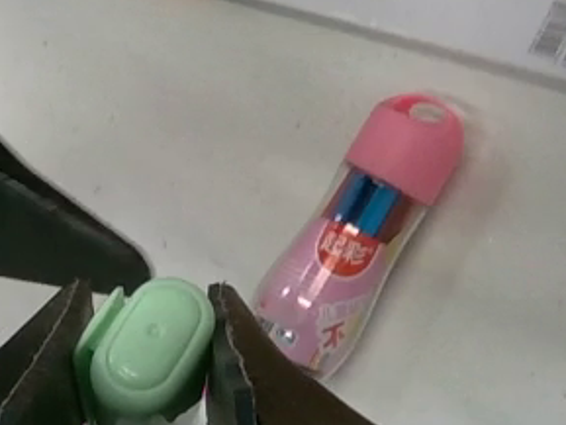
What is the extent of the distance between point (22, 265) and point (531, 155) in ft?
0.722

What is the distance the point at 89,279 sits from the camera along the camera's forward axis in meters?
0.199

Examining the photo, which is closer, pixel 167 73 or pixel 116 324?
pixel 116 324

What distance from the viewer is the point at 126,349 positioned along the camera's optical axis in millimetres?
112

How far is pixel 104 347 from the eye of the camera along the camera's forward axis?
0.112 metres

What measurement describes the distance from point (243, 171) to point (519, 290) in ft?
0.498

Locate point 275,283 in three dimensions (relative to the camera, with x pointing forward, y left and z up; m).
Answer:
(0.335, 0.004, -0.031)

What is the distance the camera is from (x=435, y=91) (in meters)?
0.363

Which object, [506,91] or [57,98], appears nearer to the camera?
[506,91]

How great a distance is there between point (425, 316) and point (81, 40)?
29.2 centimetres

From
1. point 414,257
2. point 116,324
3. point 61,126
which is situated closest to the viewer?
point 116,324

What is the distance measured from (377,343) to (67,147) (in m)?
0.242

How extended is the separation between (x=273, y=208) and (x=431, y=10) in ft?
0.393

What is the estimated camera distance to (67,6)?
0.507 meters

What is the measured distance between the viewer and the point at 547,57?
12.87 inches

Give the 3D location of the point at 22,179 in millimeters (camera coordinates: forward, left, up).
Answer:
(187, 66, 8)

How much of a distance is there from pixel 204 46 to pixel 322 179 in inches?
4.57

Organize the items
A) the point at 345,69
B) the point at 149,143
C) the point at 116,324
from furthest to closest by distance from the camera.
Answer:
1. the point at 149,143
2. the point at 345,69
3. the point at 116,324

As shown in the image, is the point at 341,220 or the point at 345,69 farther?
the point at 345,69

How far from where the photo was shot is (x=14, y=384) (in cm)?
8.9

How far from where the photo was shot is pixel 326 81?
1.289 feet

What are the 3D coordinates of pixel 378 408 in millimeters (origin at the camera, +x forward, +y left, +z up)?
(344, -41, -86)

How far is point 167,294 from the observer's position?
118 mm
